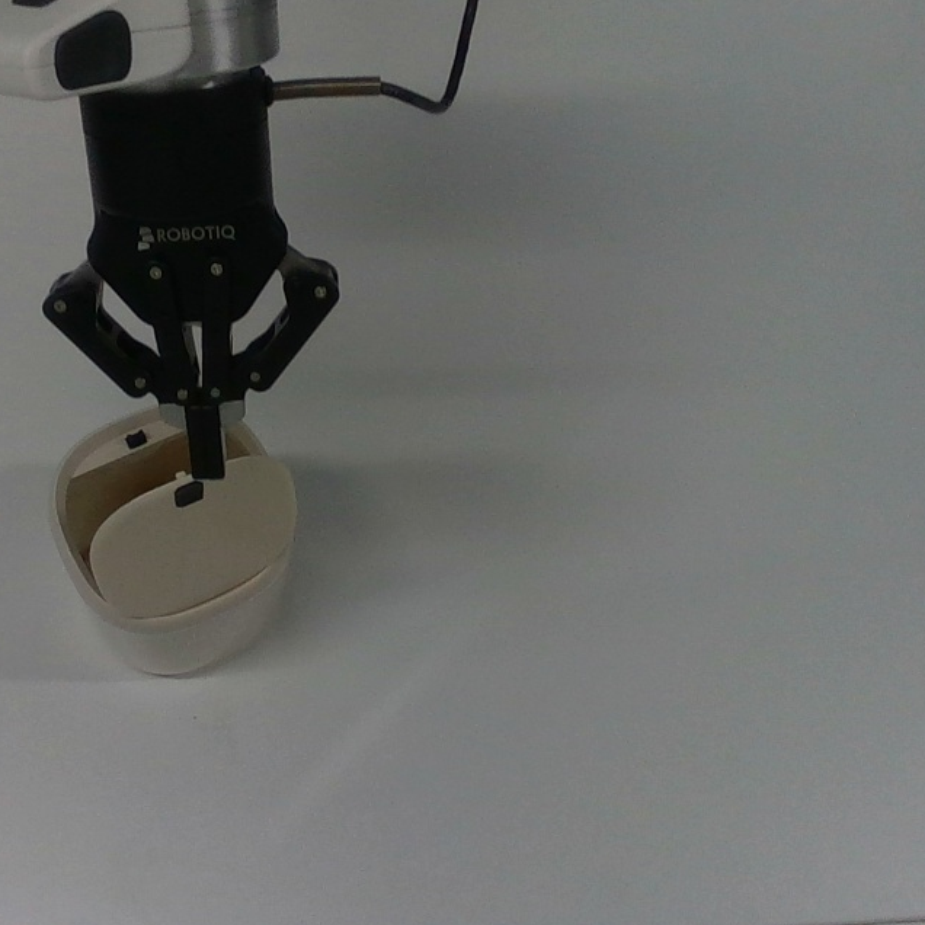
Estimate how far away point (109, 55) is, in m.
0.454
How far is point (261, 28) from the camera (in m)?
0.486
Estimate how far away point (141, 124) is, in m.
0.489
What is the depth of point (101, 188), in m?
0.514
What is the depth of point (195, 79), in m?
0.489
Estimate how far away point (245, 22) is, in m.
0.479
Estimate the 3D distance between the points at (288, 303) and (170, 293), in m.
0.052
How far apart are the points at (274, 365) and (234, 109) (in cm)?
11.4
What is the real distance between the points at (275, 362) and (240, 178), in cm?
8.7
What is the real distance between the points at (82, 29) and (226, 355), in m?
0.158
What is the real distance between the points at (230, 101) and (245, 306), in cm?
9.1
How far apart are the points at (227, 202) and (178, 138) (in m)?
0.032
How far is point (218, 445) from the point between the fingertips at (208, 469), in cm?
2.1
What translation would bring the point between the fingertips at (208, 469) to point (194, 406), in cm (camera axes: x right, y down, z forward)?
-0.5, -2.8, -2.5
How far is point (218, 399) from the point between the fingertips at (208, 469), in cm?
4.3
